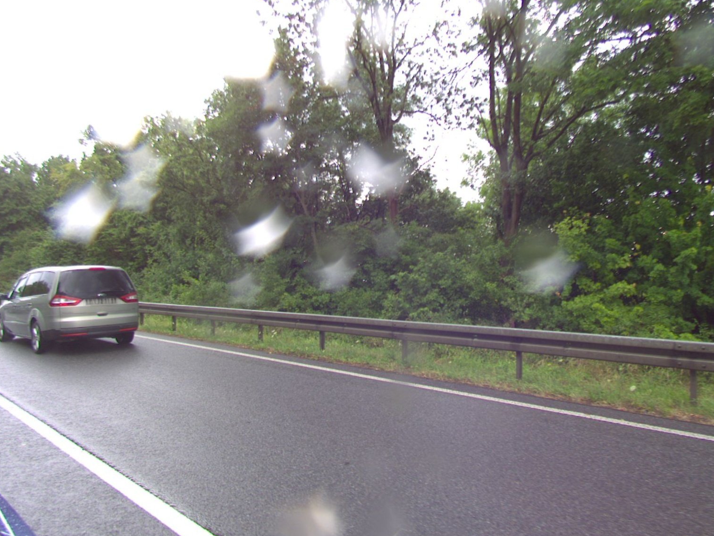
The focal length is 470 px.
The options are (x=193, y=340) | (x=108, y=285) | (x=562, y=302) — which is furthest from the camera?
(x=193, y=340)

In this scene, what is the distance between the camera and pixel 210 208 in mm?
19107

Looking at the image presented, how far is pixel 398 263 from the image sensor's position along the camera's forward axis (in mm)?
12813

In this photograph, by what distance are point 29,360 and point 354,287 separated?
726 centimetres

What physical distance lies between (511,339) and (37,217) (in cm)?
4414

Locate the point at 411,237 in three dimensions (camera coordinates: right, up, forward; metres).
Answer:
(1.47, 0.79, 12.60)

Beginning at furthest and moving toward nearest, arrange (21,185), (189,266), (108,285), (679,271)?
(21,185)
(189,266)
(108,285)
(679,271)

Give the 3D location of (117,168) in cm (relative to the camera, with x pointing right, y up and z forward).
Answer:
(-1293, 520, 2572)

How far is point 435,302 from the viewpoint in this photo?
10.3m

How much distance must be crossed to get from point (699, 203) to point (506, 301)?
12.5 ft

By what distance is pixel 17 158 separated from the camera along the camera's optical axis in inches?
1985

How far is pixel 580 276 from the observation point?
362 inches

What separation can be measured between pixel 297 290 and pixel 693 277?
1037 cm

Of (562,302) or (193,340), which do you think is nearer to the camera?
(562,302)

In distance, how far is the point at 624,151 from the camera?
10.2 meters

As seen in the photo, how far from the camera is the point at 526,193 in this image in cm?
1242

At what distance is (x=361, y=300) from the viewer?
38.7 feet

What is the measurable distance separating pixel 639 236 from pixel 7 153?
6059cm

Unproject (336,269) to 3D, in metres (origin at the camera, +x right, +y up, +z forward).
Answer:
(-0.59, -0.05, 13.63)

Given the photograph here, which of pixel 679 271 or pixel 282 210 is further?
pixel 282 210

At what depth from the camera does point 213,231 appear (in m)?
19.0

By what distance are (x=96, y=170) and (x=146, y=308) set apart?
69.3 feet

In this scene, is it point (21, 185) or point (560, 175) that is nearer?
point (560, 175)
